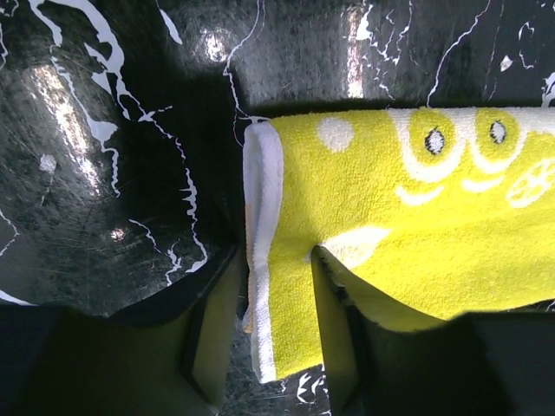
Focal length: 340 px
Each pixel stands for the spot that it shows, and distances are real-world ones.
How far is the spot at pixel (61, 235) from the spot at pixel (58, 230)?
My estimate is 2 mm.
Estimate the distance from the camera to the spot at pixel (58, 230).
Close to 121 mm.
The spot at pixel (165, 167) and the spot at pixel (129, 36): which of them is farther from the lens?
The spot at pixel (165, 167) is farther.
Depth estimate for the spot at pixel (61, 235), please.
The depth is 123 mm.
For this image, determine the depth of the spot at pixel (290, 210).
The camera is 123 mm from the spot at pixel (290, 210).
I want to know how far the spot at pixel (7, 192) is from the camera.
Somewhere near 110 mm.
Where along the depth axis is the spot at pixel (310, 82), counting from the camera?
Depth: 125 mm.
